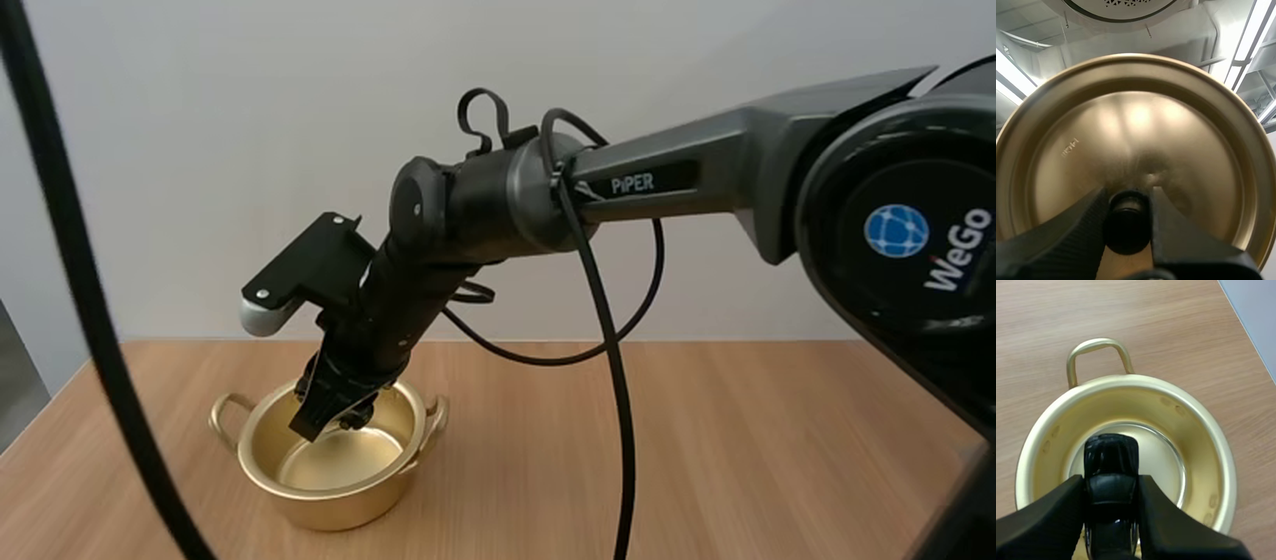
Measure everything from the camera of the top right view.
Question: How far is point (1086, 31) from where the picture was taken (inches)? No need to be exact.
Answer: Point (1086, 31) sits about 81 in away.

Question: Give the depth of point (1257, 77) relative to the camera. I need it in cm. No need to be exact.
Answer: Point (1257, 77) sits about 377 cm away.

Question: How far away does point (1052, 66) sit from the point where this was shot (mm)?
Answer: Point (1052, 66) sits about 2010 mm away.

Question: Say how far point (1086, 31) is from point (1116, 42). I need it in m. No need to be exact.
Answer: Best guess: 0.33 m.

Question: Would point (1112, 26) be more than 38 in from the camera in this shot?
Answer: yes

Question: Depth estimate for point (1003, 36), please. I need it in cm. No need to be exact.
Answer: That's 193 cm.

